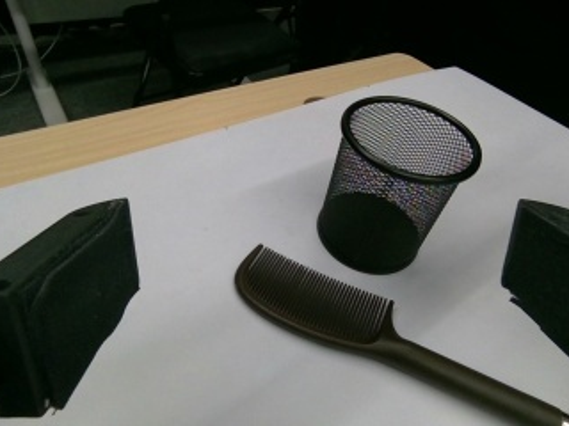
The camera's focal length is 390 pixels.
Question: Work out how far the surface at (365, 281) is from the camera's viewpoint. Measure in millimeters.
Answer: 281 millimeters

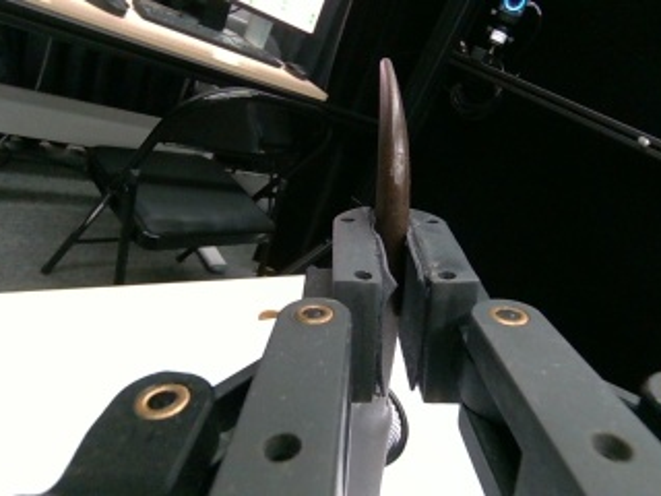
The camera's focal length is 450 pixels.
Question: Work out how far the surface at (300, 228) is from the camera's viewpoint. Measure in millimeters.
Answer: 1566 millimeters

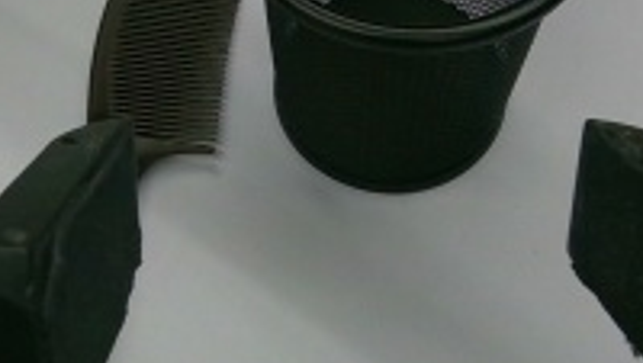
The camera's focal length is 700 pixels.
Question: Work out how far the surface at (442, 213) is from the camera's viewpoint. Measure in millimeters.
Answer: 237 millimeters

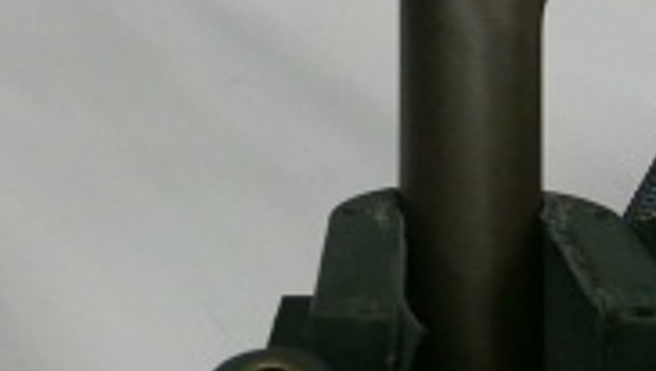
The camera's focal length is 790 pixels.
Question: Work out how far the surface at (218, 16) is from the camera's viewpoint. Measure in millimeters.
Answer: 332 millimeters

